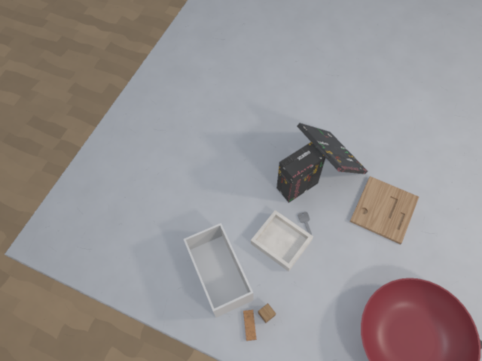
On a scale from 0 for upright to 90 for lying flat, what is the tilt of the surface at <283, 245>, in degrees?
90
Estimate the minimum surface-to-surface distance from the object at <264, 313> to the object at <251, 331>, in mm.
7
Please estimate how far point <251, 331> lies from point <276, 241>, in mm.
171
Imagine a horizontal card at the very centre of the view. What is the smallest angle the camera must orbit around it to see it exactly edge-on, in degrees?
63
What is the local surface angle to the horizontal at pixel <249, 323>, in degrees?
0
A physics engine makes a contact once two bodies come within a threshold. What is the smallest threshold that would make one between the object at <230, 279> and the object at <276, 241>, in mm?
41
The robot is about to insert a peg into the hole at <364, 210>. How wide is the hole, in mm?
14
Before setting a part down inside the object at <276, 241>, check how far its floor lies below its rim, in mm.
15
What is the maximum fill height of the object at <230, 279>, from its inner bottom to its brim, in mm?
57
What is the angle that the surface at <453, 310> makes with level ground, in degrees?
53
